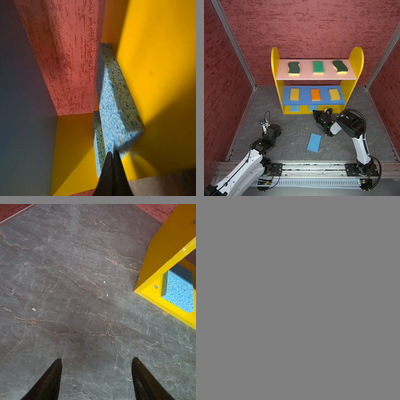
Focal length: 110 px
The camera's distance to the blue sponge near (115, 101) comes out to 0.09 m.
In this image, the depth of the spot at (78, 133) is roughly 0.35 m.
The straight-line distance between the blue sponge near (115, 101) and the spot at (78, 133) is 0.29 m.
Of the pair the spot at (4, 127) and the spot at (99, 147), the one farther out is the spot at (99, 147).
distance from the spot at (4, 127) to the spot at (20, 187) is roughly 0.08 m
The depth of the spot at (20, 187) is 0.16 m.
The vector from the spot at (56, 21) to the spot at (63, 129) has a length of 0.29 m.
